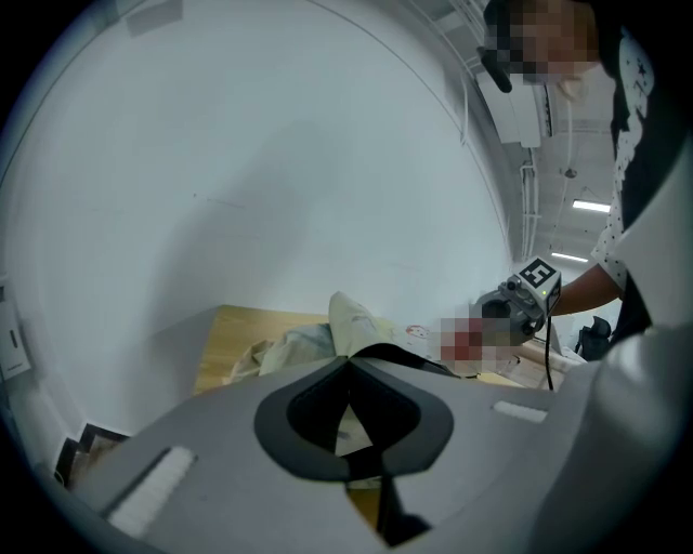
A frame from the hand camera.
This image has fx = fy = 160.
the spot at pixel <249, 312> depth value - 14.9 in
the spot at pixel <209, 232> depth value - 12.3 in
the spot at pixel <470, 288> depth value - 52.7 in
